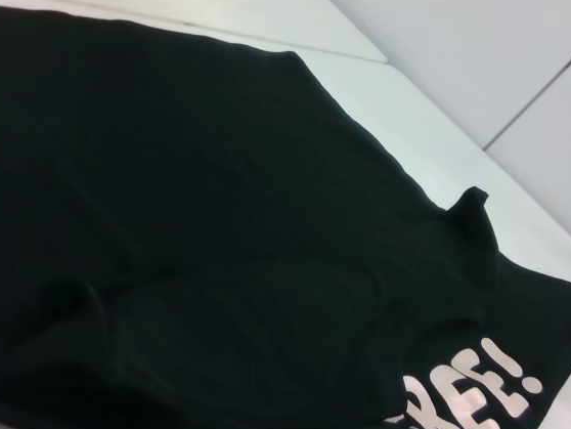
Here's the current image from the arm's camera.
**Estimate the camera's range to the surface at (378, 9).**
97.9 centimetres.

**Depth ordering question: the surface at (281, 220) in front of the surface at (139, 301) relative to the camera? True or false?**
False.

**Camera distance of the surface at (115, 229)?**
32.1 centimetres.

**depth of the surface at (143, 185)**
36.2 centimetres.

**Measure how far the surface at (425, 350) and the surface at (115, 229) are from each other.**
20.9 centimetres.

